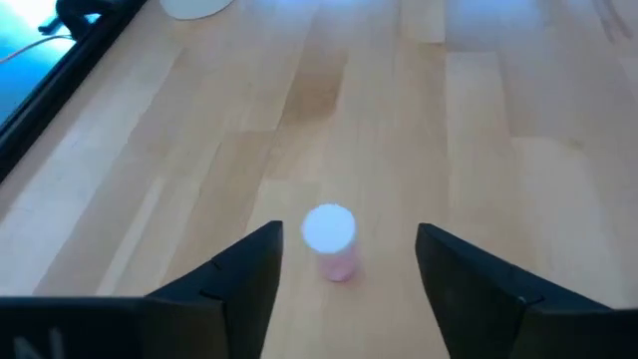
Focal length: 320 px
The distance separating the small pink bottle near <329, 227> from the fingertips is 5 centimetres.
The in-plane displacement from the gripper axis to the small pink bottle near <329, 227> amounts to 1 centimetre left and 2 centimetres down.
